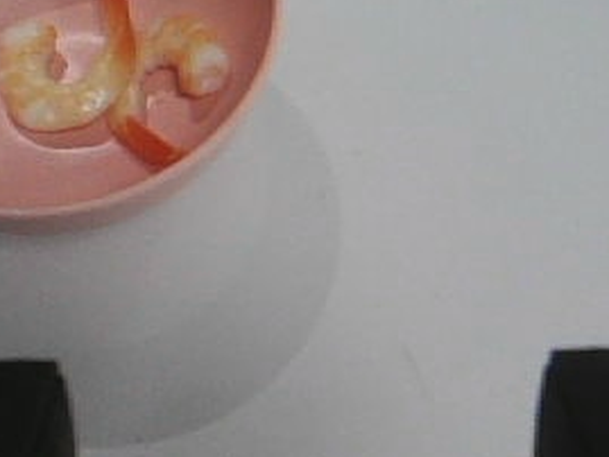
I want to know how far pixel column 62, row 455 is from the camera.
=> In camera coordinates, pixel column 62, row 455 has a depth of 11.4 cm.
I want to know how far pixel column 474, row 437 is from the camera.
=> In camera coordinates, pixel column 474, row 437 has a depth of 32.9 cm.
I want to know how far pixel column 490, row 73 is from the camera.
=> In camera coordinates, pixel column 490, row 73 has a depth of 37.6 cm.
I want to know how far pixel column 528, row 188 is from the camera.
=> In camera coordinates, pixel column 528, row 188 has a depth of 36.1 cm.
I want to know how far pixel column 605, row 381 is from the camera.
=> In camera coordinates, pixel column 605, row 381 has a depth of 11.1 cm.
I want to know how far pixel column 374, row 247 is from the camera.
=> In camera coordinates, pixel column 374, row 247 has a depth of 34.9 cm.
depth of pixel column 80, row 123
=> In camera coordinates, pixel column 80, row 123 has a depth of 33.9 cm.
